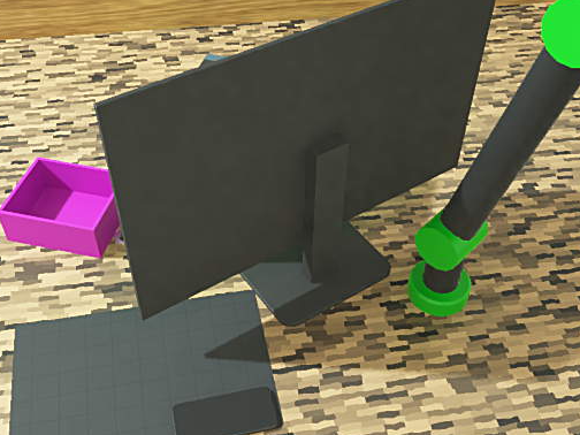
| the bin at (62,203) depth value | 134 centimetres |
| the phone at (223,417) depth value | 104 centimetres |
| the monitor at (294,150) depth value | 102 centimetres |
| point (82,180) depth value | 134 centimetres |
